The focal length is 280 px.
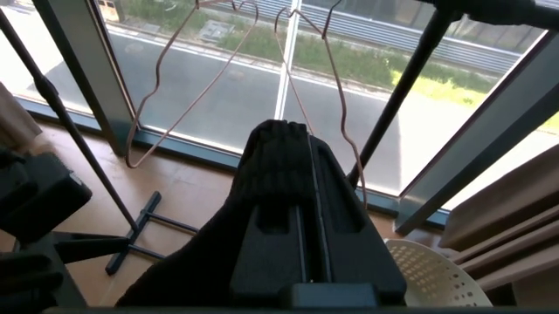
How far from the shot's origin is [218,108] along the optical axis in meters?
1.314

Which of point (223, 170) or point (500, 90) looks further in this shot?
point (223, 170)

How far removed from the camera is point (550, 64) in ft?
2.352

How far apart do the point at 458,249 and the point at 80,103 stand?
2.061 m

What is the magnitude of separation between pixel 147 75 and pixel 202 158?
1.556ft

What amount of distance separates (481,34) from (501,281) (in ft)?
3.003

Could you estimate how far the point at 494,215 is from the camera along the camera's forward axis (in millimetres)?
1033

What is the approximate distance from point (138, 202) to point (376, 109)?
1149mm

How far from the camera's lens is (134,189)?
1377 mm

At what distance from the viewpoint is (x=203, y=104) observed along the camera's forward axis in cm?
131.7

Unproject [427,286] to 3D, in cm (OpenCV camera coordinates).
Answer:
(62.6, 53.5, 115.3)

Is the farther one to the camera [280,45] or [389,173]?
[389,173]

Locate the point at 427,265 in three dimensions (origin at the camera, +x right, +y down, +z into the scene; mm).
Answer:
(594, 426, 1096)

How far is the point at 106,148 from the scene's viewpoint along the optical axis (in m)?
1.505

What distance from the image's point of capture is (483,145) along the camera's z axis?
90.2cm

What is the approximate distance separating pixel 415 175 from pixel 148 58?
1.307m

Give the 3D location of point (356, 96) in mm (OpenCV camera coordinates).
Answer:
(304, -233, 1065)

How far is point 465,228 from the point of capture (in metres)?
1.175

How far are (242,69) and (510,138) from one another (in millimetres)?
926

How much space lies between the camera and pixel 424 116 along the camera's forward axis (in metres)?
1.049
